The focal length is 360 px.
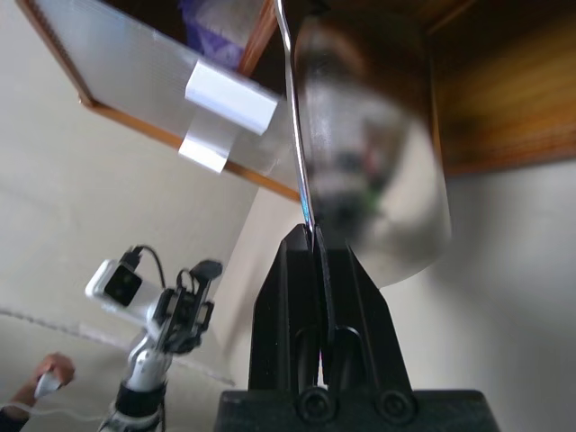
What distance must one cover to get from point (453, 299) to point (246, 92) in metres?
0.190

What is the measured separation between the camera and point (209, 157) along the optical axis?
17.79 inches

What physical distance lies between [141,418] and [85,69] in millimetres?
426

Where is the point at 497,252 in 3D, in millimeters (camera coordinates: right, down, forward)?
(123, 22, 203)

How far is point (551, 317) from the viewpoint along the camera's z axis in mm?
167

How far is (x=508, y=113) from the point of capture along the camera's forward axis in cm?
21.6

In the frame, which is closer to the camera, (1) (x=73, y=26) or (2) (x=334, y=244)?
(2) (x=334, y=244)

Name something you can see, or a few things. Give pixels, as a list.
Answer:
- steel bowl (378, 171)

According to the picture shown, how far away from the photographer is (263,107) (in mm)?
247

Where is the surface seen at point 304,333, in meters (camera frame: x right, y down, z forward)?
(0.004, 0.023, 0.069)

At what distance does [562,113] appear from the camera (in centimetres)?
18.6

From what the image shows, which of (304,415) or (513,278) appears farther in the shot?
(513,278)

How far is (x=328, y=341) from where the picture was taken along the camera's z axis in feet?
0.233

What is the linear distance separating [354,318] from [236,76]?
20.8 cm

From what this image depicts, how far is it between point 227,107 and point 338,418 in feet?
0.725

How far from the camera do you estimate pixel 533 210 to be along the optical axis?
0.191m

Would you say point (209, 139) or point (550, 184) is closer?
point (550, 184)

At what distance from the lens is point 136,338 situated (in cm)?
45.8
